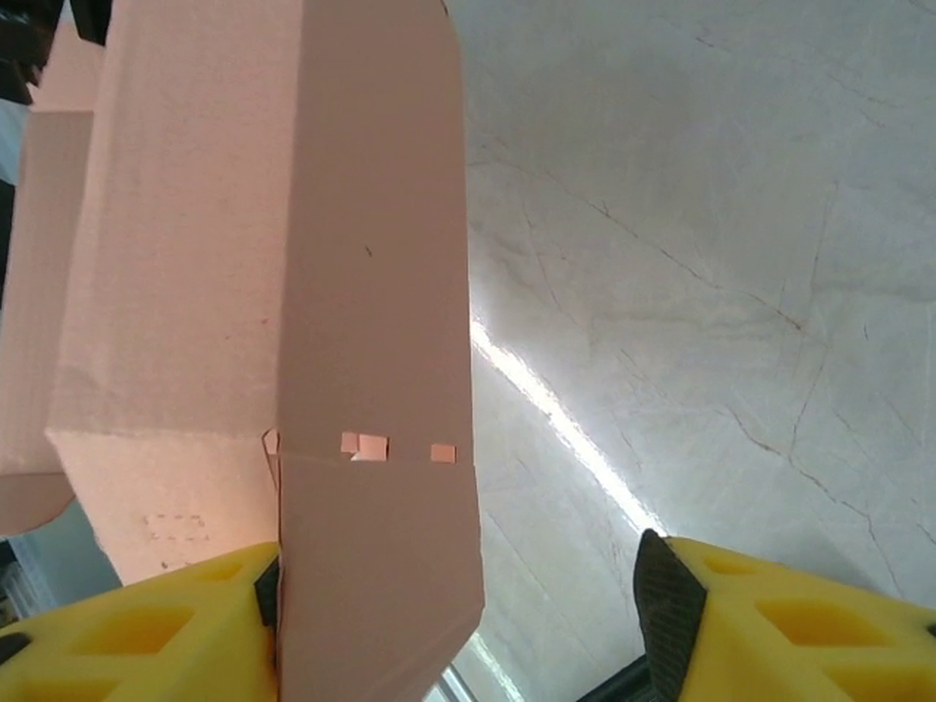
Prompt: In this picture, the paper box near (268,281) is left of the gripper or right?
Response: left

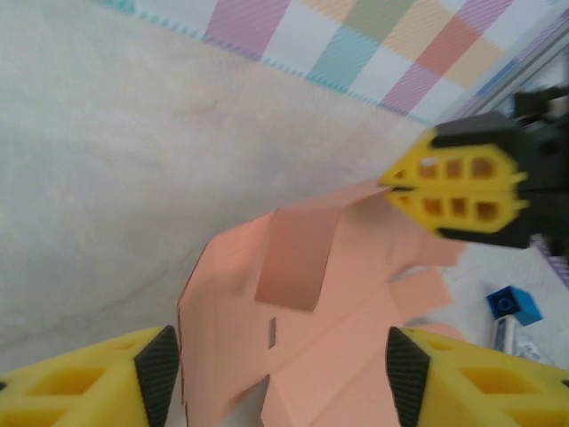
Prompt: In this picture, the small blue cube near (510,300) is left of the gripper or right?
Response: right

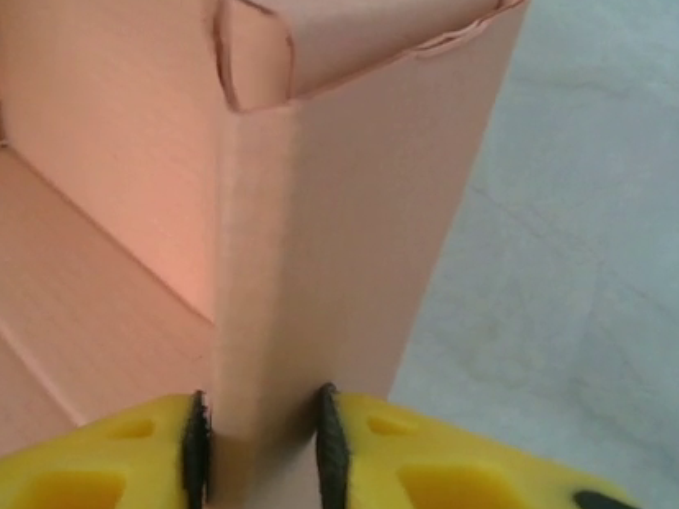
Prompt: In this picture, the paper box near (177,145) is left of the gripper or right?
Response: left

